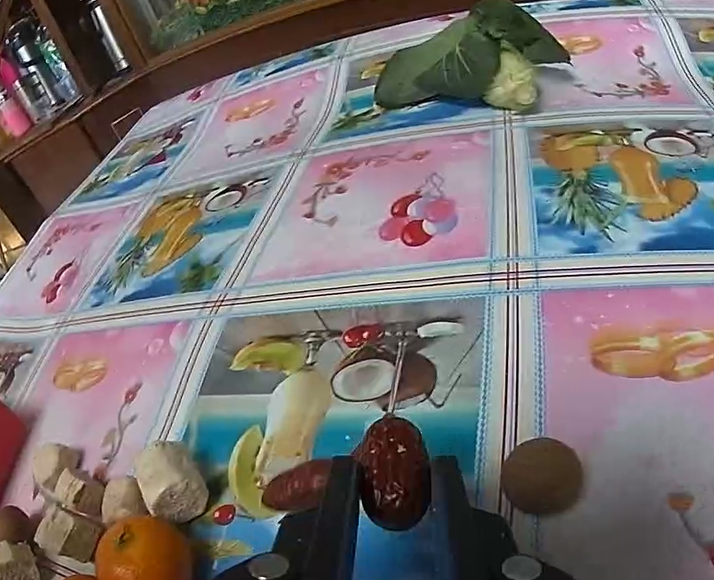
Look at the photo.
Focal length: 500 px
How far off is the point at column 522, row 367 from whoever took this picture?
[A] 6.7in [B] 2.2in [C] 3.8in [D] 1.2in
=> A
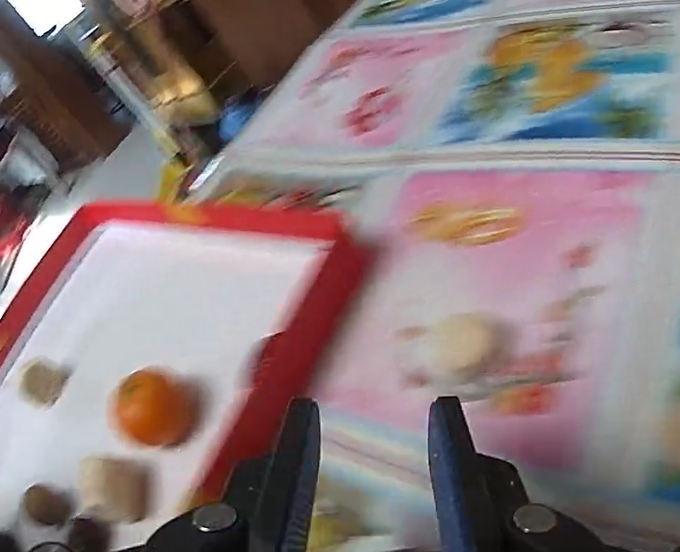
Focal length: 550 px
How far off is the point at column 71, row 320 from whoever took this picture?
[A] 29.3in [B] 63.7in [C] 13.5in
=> C
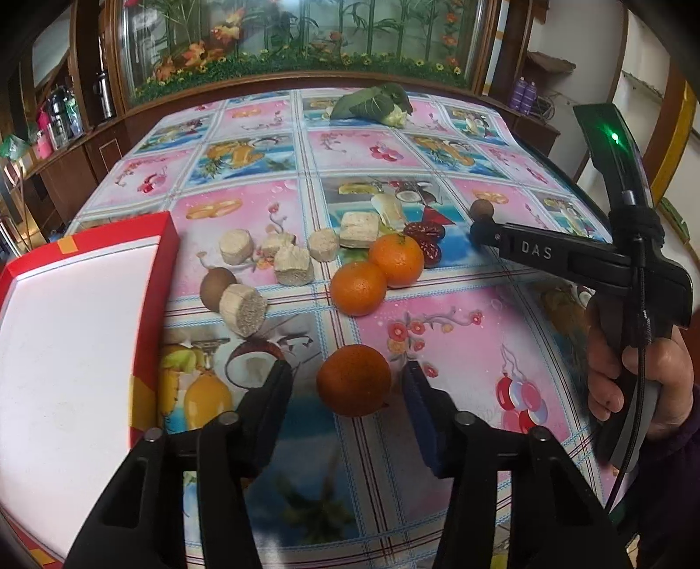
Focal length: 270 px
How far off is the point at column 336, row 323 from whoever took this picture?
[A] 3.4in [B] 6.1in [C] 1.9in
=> B
